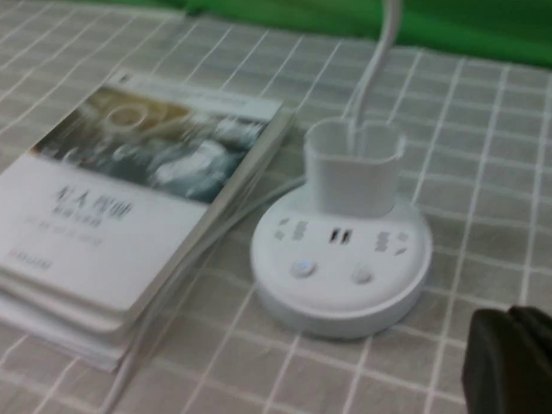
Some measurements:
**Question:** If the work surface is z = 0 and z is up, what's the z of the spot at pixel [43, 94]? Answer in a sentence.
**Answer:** The spot at pixel [43, 94] is 0.0 cm above the work surface.

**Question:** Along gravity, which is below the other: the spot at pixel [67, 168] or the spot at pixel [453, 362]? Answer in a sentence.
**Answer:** Of the spot at pixel [67, 168] and the spot at pixel [453, 362], the spot at pixel [453, 362] is lower.

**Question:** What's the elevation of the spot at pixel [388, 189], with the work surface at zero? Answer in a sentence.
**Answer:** Relative to the work surface, the height of the spot at pixel [388, 189] is 5.5 cm.

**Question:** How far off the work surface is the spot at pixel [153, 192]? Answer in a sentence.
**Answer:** The spot at pixel [153, 192] is 3.6 cm above the work surface.

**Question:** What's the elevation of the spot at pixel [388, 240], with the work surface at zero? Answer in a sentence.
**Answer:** Measured up from the work surface, the spot at pixel [388, 240] is at 3.0 cm.

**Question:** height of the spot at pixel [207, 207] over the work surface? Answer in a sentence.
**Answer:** Measured up from the work surface, the spot at pixel [207, 207] is at 3.6 cm.

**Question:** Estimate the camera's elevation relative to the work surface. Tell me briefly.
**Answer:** The lens's height over the work surface is 34.3 cm.

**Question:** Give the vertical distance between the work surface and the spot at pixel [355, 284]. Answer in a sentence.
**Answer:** The spot at pixel [355, 284] is 3.0 cm above the work surface.

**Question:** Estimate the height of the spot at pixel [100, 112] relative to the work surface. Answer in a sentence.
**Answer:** Relative to the work surface, the height of the spot at pixel [100, 112] is 3.6 cm.

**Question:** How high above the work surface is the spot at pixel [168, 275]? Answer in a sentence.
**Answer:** The spot at pixel [168, 275] is 2.4 cm above the work surface.

